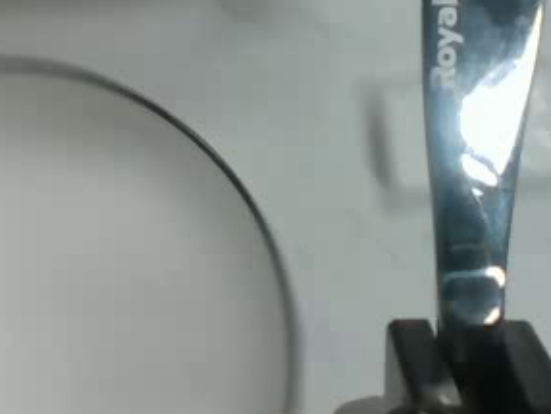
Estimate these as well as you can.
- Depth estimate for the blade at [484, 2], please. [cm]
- 17.2 cm.
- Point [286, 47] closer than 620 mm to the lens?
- Yes.
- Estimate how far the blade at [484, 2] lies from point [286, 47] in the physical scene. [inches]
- 8.4 in.
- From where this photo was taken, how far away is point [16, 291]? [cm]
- 38.2 cm.
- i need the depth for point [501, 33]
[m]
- 0.173 m.
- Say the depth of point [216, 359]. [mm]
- 381 mm.
